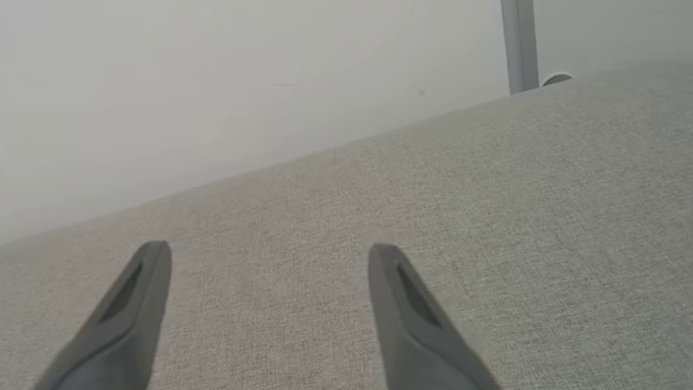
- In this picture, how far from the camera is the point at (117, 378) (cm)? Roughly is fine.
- about 8 cm
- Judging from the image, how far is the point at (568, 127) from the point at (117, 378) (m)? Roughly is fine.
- about 0.38 m
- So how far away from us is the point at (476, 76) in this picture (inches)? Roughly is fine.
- about 25 in
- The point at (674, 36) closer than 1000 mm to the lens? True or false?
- true
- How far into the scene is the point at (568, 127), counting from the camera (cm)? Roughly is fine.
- about 39 cm
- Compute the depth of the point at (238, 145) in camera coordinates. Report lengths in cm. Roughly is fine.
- about 62 cm
